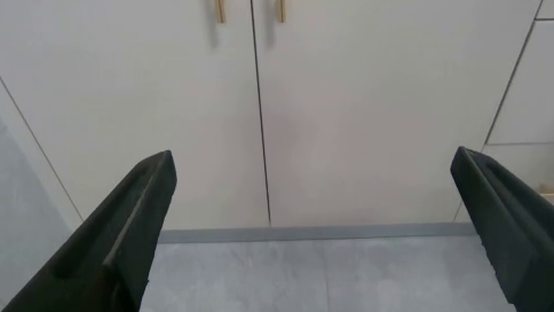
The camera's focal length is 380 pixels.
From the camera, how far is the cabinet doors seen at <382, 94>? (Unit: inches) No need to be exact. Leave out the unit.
25
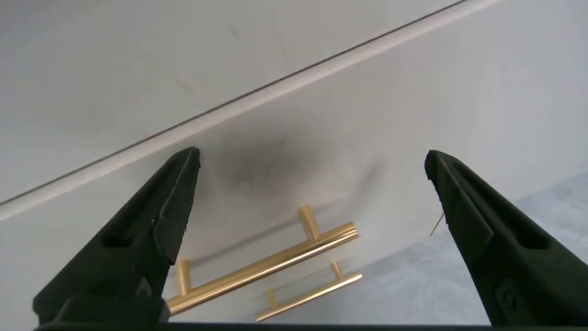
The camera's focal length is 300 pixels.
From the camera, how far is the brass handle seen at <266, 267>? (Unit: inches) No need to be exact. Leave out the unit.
7
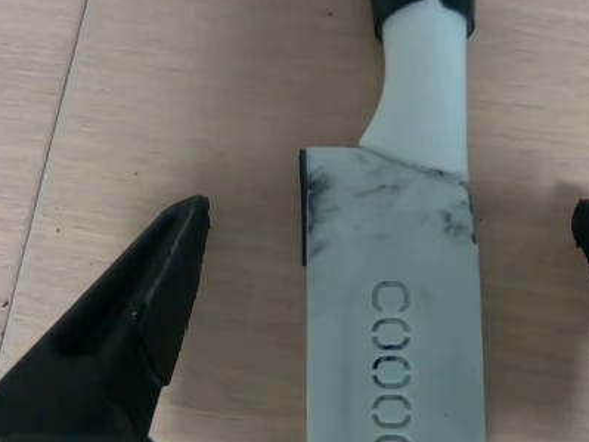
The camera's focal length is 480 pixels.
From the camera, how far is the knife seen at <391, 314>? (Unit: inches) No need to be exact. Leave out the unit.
4
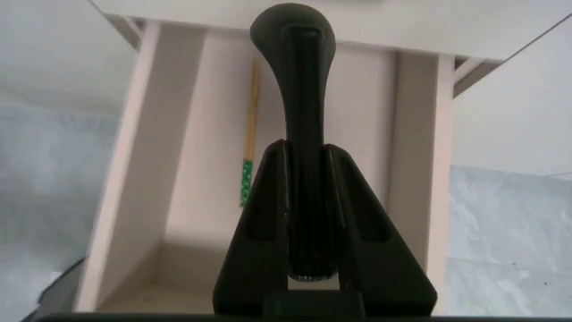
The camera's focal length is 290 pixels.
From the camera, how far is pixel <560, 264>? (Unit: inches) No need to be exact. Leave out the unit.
30
